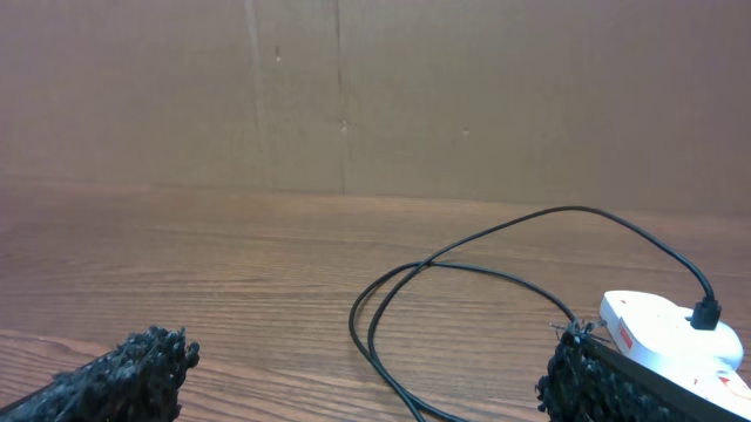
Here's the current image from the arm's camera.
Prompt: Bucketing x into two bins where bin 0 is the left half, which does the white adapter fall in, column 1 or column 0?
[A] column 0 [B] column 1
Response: [B]

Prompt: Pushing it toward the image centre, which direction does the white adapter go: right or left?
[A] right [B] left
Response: [B]

